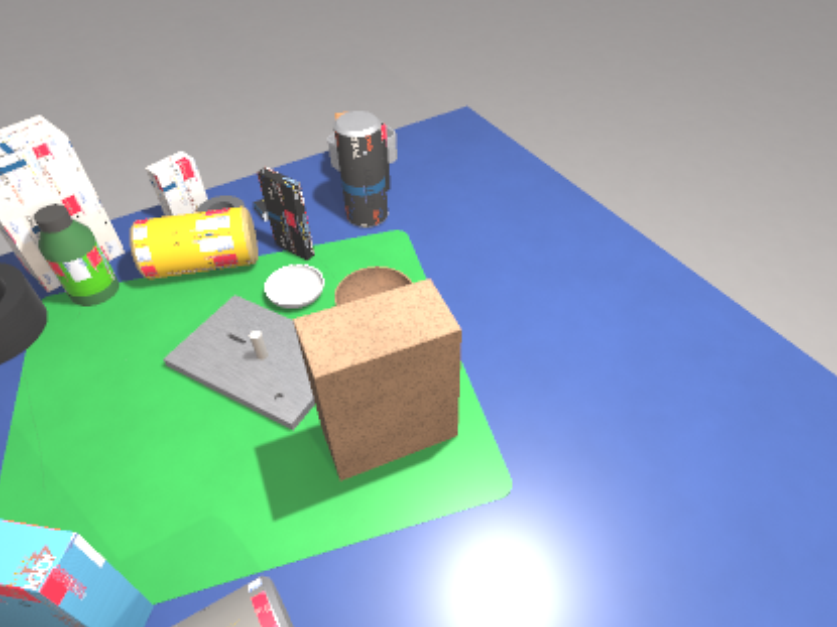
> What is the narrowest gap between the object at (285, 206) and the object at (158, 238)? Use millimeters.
20
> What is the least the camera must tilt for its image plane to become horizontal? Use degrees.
43
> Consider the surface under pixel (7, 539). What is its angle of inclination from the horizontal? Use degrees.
0
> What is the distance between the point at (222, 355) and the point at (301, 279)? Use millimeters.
133
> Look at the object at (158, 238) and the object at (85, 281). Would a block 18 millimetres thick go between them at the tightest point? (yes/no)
Yes.
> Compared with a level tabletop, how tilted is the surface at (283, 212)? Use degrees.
90
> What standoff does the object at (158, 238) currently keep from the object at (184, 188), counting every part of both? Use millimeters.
51
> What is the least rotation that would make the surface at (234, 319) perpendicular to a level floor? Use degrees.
90
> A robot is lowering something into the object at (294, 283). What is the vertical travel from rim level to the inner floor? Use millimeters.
12
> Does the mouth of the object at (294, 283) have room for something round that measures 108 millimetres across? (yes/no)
No.
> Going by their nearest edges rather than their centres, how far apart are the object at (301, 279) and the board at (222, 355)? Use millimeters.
10
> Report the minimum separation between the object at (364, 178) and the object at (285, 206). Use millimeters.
68
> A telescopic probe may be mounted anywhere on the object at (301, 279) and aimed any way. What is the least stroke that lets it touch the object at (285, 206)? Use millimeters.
21
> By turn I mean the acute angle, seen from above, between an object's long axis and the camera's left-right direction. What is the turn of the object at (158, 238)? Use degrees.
12
